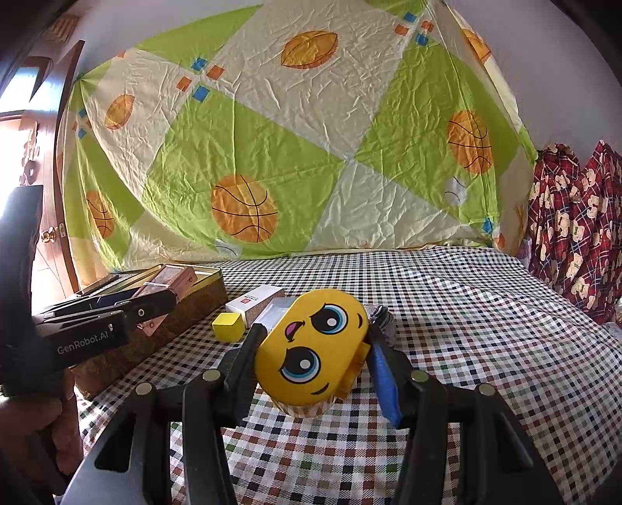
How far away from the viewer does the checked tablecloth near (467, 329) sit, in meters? 0.226 meters.
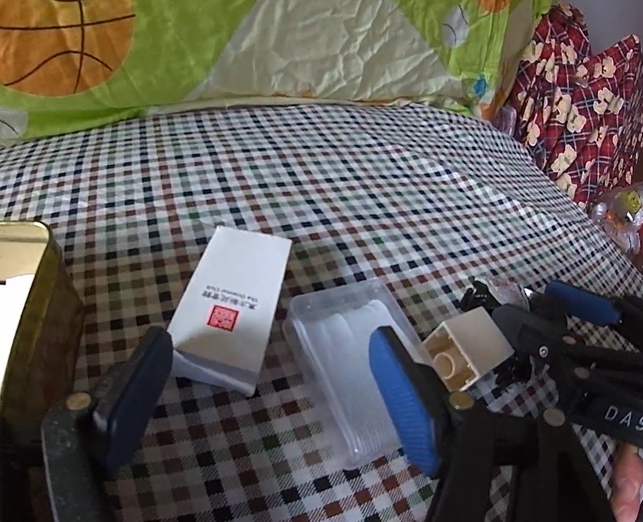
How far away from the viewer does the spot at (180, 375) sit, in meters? 0.134 meters.
